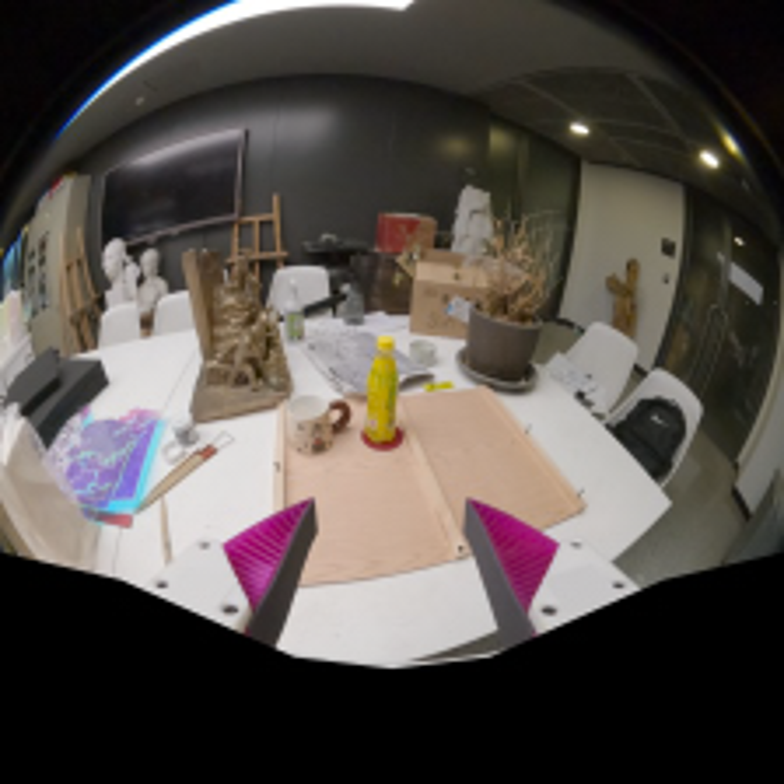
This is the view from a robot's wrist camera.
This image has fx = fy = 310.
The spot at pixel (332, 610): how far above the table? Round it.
Its height is 0.00 metres.
